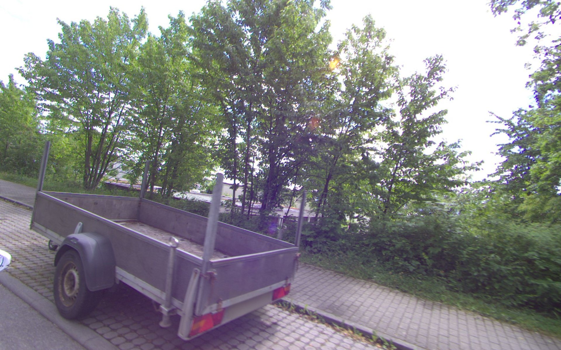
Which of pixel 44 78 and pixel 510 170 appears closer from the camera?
pixel 44 78

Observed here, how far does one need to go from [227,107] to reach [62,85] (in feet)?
24.1

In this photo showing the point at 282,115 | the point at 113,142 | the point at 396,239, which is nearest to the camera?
the point at 396,239

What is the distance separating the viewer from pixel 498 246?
520 cm

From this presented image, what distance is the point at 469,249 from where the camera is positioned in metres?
5.17

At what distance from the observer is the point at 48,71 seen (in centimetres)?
1015

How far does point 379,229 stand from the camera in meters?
6.08

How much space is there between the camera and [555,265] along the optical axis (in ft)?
14.7

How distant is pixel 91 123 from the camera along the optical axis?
39.2 ft

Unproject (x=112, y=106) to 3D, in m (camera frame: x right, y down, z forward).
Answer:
(-6.76, -2.94, 11.53)

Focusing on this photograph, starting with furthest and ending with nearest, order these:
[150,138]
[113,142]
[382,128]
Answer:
[113,142] → [150,138] → [382,128]

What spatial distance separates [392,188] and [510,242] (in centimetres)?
353

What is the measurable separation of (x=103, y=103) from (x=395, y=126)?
10615 mm

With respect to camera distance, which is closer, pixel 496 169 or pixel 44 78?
pixel 44 78

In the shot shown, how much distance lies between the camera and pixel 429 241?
18.6 ft

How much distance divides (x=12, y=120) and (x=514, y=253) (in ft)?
69.4

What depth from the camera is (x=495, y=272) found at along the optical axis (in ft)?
16.2

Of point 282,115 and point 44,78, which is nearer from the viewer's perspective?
point 282,115

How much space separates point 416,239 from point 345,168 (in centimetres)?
218

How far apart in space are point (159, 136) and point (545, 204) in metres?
17.7

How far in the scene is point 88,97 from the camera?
36.5 ft

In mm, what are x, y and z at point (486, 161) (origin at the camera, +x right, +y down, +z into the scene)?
(5421, -542, 7641)

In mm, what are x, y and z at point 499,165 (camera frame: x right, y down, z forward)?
(15172, -1147, 20065)
